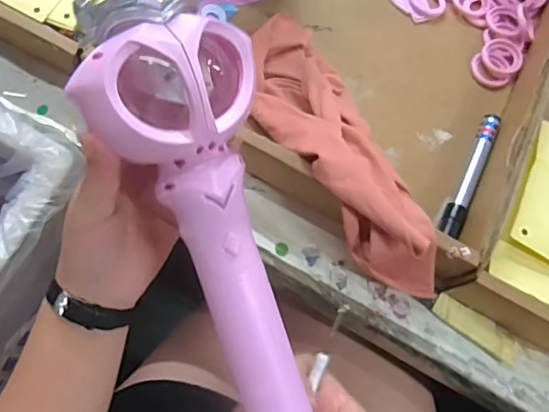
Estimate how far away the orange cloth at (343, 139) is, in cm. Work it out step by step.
Opposite edges: (253, 33), (432, 298)
Physical size ≈ 26.0 cm
Size in pixels = sqrt((432 - 253)^2 + (298 - 33)^2) = 320 px
Focal length ≈ 530 px
Depth = focal length * physical size / size in pixels = 530 * 26.0 / 320 = 43.1 cm
